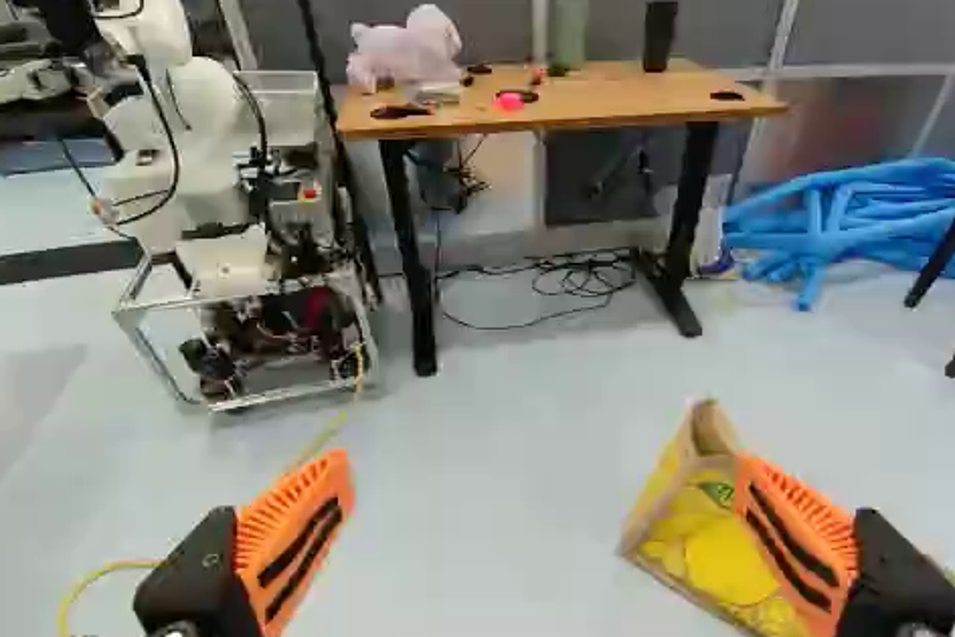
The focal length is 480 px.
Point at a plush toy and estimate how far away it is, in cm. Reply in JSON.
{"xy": [417, 51], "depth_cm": 119.5}
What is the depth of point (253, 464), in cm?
120.9
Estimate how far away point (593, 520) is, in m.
1.108
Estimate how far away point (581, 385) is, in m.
1.442
